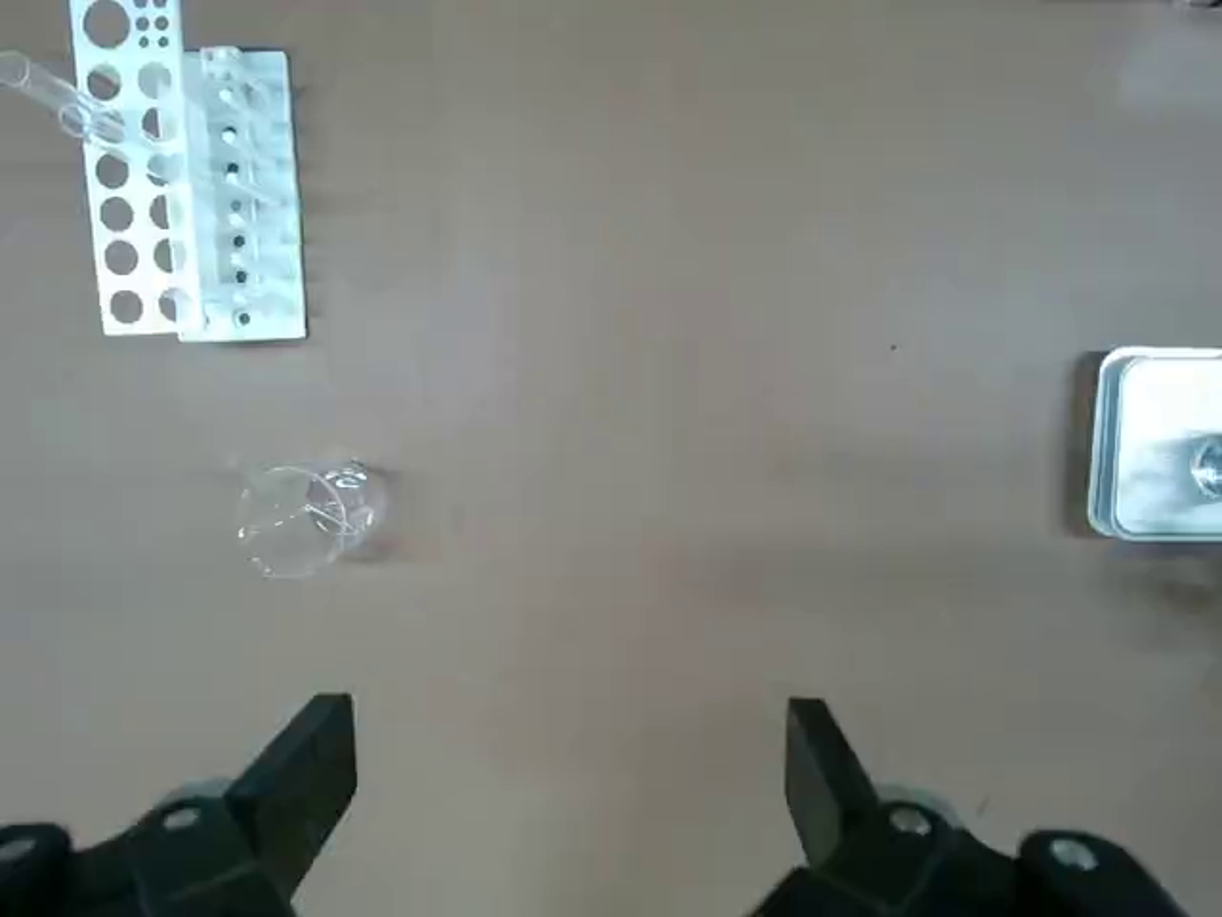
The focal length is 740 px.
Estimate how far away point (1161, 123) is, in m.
0.572
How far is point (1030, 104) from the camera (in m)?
0.572
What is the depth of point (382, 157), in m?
0.584
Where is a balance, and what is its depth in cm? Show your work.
Pixel: (1156, 449)
Endpoints: (1155, 348), (1155, 541)
Span in the image = 541 - 348 = 193 px
Real span ≈ 14.8 cm
Distance = focal length * real span / span in the image = 740 * 14.8 / 193 = 56.7 cm
